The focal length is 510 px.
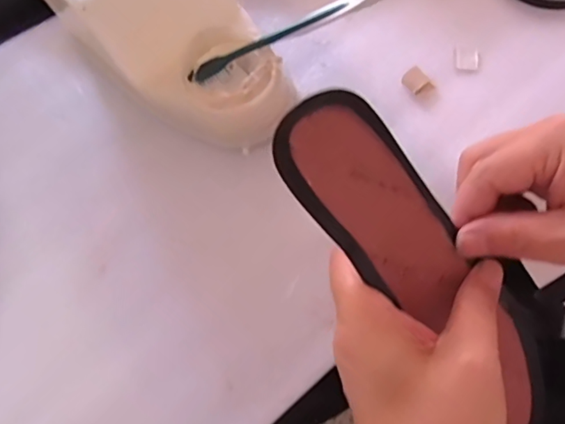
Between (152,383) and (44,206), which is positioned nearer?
(152,383)

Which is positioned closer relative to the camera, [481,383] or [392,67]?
[481,383]

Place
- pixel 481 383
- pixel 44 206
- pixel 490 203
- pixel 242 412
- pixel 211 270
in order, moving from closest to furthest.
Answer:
pixel 481 383
pixel 490 203
pixel 242 412
pixel 211 270
pixel 44 206

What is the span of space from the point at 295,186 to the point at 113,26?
176mm

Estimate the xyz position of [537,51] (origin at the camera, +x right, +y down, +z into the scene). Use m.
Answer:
(0.204, -0.128, 0.367)

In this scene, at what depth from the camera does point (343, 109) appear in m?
0.230

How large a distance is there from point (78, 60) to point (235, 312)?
252mm

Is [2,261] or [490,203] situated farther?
[2,261]

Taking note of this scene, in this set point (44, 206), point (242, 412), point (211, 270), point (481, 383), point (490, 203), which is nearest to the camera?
point (481, 383)

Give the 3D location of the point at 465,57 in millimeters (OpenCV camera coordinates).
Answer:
(145, -122, 371)

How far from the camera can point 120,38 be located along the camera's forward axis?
0.330 metres

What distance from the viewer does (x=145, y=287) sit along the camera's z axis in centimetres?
35.8

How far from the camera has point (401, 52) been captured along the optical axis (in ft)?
1.249

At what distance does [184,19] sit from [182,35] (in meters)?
0.010

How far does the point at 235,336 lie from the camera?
0.343 m

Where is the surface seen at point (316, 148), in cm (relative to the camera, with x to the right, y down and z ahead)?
(1.6, -3.0, 23.2)

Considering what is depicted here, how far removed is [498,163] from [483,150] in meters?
0.021

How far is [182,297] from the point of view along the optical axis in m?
0.355

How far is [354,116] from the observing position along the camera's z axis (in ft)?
0.757

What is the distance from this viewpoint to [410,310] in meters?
0.256

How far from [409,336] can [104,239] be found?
0.745 feet

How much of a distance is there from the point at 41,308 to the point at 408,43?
316 millimetres

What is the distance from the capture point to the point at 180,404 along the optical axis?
0.337 meters
